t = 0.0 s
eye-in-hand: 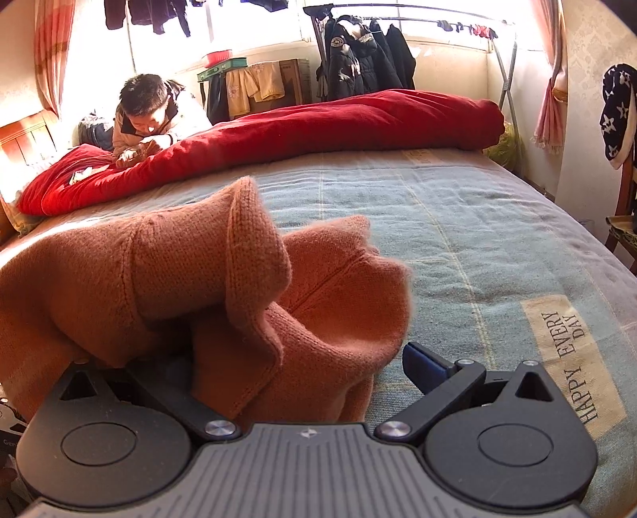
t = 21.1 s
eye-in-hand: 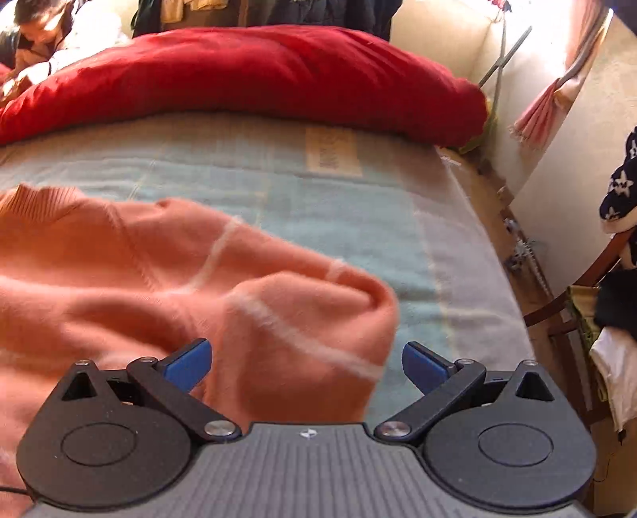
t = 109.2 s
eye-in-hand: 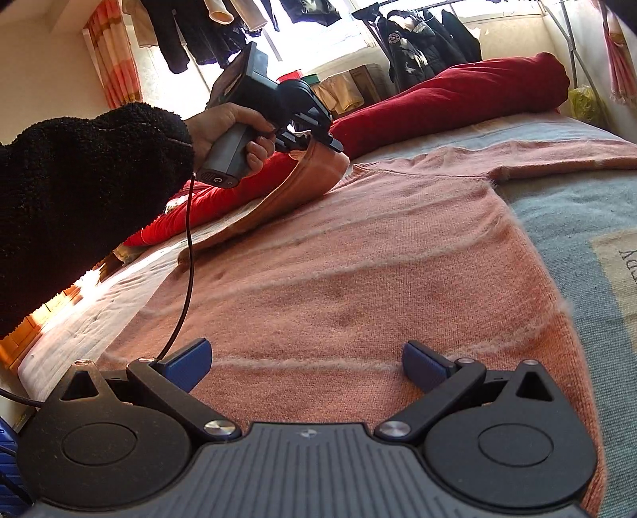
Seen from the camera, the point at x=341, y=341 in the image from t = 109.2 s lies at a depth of seven inches.
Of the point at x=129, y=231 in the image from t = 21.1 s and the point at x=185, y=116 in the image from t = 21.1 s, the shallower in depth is the point at x=129, y=231 in the image from t = 21.1 s.
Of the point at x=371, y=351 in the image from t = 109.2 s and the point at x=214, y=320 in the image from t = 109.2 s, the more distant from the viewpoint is the point at x=214, y=320 in the image from t = 109.2 s.
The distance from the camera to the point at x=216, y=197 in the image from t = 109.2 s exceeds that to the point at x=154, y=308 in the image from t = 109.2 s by twenty inches.
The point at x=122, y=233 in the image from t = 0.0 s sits three inches from the camera.
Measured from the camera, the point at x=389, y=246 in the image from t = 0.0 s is thirteen inches away.
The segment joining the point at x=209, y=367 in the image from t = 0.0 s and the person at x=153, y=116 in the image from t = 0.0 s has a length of forty-four inches.
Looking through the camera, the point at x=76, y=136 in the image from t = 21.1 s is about fourteen inches away.
